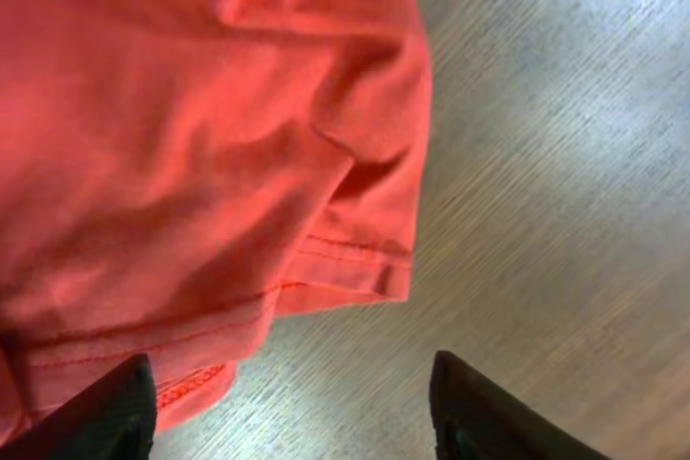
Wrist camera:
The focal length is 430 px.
> Along the approach vector, what's the offset from the TCP to the red garment located at <150, 142>?
About 6.5 centimeters.
> Give the horizontal offset in the image from the fingertips to the red garment located at <150, 142>.
Left 4.7 centimeters.
> In the wrist-mounted camera's picture, how far above or below the tool's aim does the red garment located at <150, 142> appear?
Up 3.5 centimeters.
